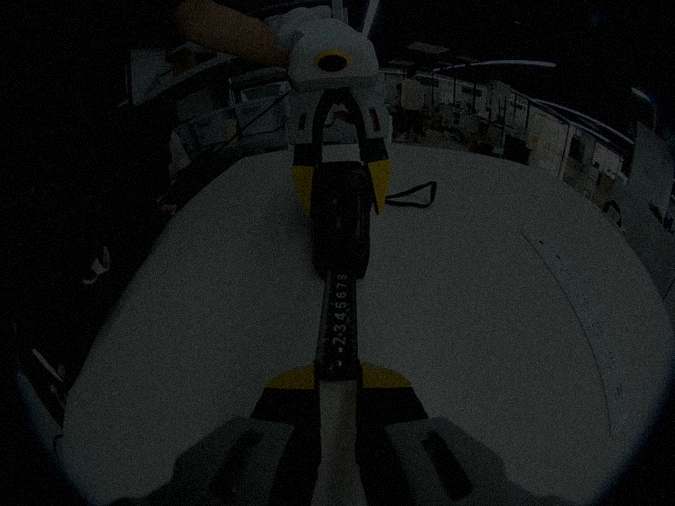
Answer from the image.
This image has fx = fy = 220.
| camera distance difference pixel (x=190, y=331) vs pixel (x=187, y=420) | 6 cm |
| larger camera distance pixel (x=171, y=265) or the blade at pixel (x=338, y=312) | pixel (x=171, y=265) |
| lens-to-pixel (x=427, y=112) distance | 429 cm |
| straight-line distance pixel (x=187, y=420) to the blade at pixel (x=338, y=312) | 14 cm |
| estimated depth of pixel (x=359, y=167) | 17 cm |
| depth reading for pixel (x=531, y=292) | 16 cm |
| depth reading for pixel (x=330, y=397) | 12 cm |
